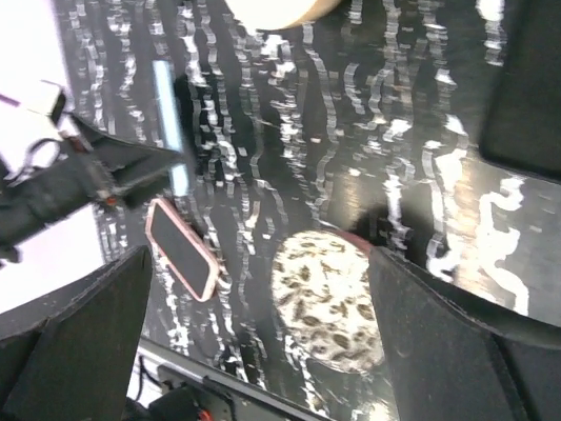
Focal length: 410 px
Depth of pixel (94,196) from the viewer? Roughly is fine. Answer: About 402 millimeters.
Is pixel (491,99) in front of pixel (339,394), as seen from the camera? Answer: Yes
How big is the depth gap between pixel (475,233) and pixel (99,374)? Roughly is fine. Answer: 196 millimeters more distance.
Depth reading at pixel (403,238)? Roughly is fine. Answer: About 336 millimeters from the camera.
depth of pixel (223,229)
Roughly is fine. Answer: Around 501 millimeters.
